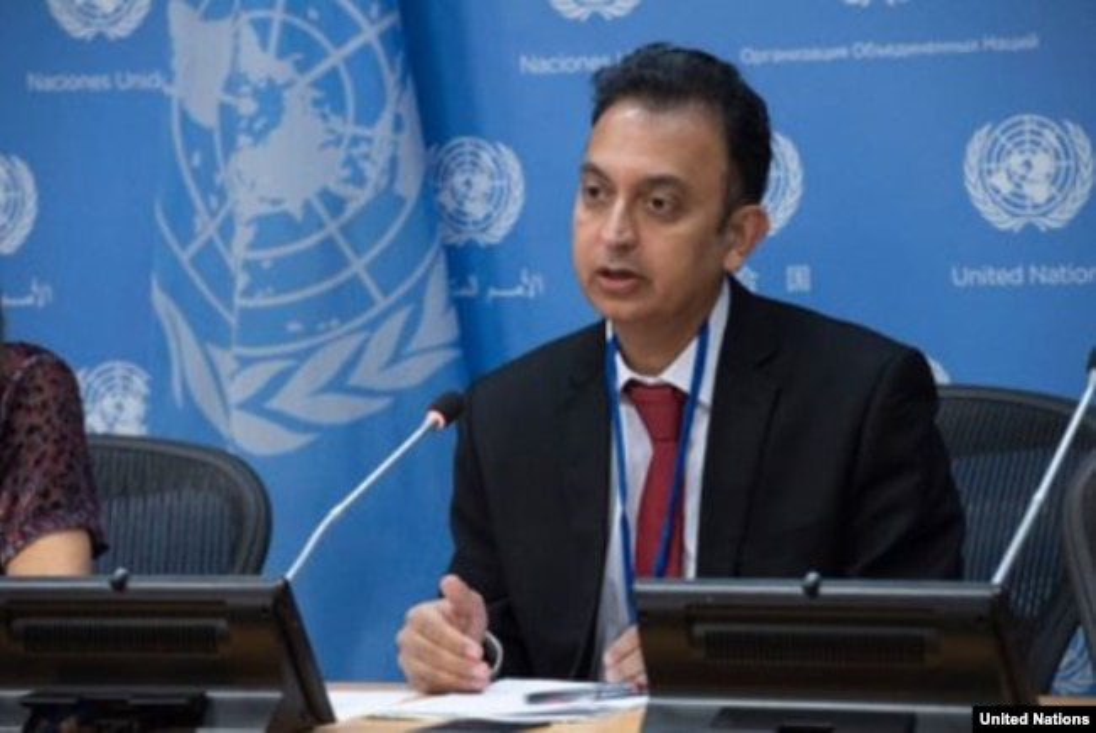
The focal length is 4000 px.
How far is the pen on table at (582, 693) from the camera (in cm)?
515.5
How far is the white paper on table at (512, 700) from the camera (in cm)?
503.9
